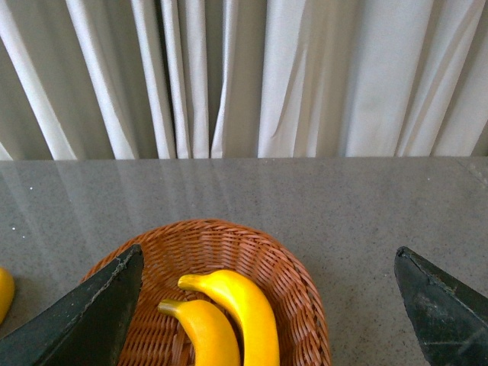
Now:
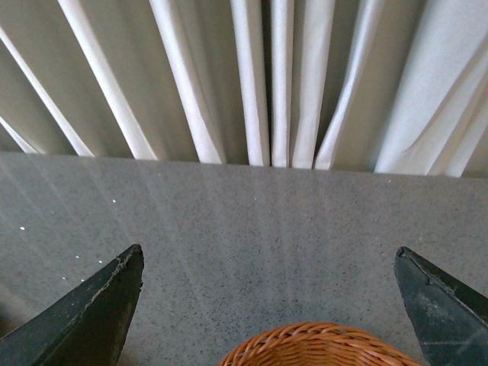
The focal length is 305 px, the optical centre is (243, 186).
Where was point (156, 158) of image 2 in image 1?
[75, 158]
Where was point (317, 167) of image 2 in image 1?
[213, 156]
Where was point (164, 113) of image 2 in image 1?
[83, 117]
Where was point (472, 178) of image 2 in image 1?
[323, 157]
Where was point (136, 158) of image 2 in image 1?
[55, 159]
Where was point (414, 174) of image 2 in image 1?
[284, 156]
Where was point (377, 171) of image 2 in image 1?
[257, 155]
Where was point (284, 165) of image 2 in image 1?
[187, 156]
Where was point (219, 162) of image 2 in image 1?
[133, 157]
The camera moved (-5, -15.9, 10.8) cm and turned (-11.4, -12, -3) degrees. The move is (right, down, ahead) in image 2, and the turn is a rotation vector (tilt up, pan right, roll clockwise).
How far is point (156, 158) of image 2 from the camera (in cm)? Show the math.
Match in image 1: (75, 158)
Lens distortion: small
With the camera's turn undone = (75, 158) rotated by (11.4, 12, 3) degrees = (149, 93)
Disparity in y = 93 - 158 = -65 px
Pixels from centre = 93 - 186 = -93 px
Depth = (focal length * move down - pixels from centre * move ahead) / disparity = (305 * (-15.9) - (-93) * 10.8) / (-65) = (-4849.5 - (-1004.4)) / (-65) = -3845.1 / (-65) = 59.2 cm
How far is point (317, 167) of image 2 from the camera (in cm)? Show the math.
Match in image 1: (213, 156)
Lens distortion: small
With the camera's turn undone = (213, 156) rotated by (11.4, 12, 3) degrees = (281, 92)
Disparity in y = 92 - 167 = -75 px
Pixels from centre = 92 - 186 = -94 px
Depth = (focal length * move down - pixels from centre * move ahead) / disparity = (305 * (-15.9) - (-94) * 10.8) / (-75) = (-4849.5 - (-1015.2)) / (-75) = -3834.3 / (-75) = 51.1 cm
